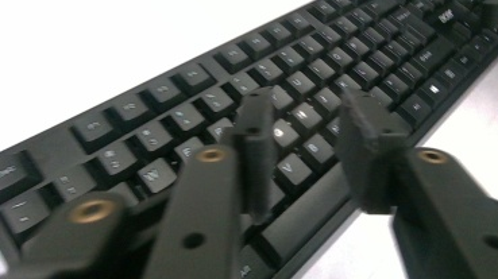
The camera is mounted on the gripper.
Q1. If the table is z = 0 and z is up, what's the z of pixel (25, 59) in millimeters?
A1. 0

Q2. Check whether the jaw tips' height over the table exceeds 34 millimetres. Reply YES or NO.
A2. YES

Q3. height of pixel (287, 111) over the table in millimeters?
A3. 17

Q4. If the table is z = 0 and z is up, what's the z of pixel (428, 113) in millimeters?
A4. 18

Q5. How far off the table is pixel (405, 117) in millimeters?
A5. 17

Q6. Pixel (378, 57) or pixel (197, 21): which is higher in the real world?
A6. pixel (378, 57)

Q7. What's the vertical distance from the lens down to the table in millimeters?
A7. 150

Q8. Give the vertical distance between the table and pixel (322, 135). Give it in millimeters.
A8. 19

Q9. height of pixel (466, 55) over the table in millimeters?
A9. 19

